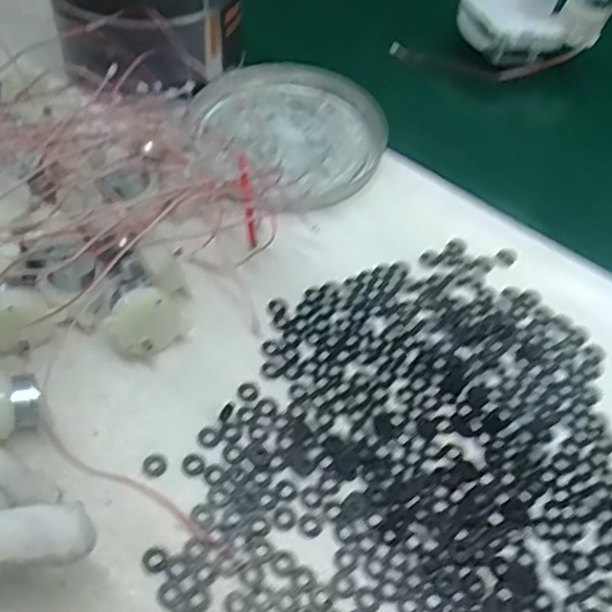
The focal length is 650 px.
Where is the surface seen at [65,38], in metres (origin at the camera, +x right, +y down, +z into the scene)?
(-0.148, -0.165, 0.399)

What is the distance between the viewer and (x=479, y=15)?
0.480 m

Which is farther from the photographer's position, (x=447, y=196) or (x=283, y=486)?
(x=447, y=196)

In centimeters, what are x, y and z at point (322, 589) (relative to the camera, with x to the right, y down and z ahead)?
(0.7, 11.7, 26.8)

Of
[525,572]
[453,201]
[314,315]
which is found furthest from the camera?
[453,201]

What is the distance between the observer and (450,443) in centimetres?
31.0

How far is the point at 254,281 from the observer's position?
35.8 centimetres

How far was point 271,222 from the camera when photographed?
1.196 feet

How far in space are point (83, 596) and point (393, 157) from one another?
30.6cm

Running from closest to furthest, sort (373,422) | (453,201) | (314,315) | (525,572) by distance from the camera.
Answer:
(525,572) → (373,422) → (314,315) → (453,201)

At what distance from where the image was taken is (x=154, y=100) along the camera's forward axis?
40.0 centimetres

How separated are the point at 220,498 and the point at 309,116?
276mm

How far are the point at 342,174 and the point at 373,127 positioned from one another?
43mm

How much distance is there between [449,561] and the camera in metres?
0.276

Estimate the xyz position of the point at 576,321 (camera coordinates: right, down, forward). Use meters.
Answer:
(0.149, 0.008, 0.357)

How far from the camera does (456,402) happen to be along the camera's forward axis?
323 millimetres

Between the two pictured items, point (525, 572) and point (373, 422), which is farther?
point (373, 422)

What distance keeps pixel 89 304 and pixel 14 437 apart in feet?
0.235

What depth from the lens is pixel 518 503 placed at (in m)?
0.295

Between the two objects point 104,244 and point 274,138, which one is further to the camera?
point 274,138

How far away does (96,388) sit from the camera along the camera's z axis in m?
0.314

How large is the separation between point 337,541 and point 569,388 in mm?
145

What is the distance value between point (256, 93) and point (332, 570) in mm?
322
